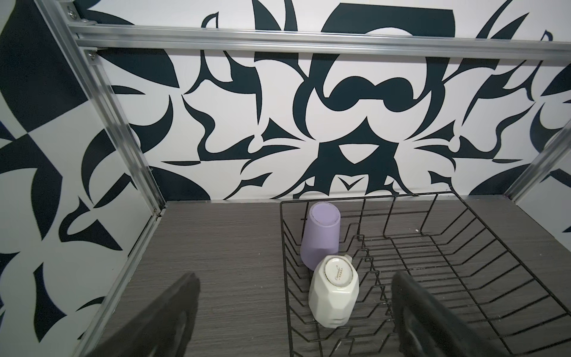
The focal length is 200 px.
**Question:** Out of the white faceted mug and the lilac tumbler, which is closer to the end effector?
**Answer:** the white faceted mug

